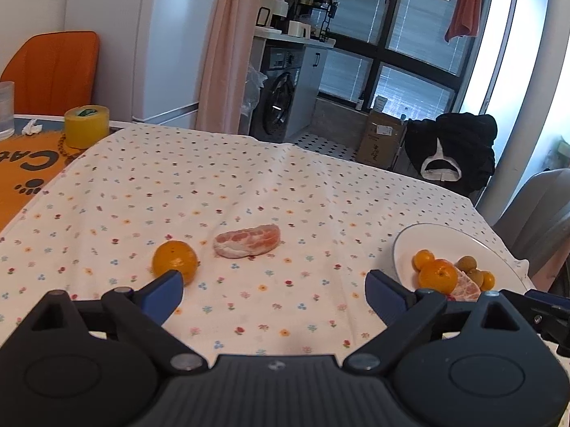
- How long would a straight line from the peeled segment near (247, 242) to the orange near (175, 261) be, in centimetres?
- About 7.6 cm.
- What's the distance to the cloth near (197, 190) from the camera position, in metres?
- It's 0.370 m away.
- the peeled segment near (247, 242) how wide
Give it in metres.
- It's about 0.028 m across.
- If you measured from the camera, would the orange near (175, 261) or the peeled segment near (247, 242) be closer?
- I'd say the orange.
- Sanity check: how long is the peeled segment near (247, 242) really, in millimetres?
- 68 mm.
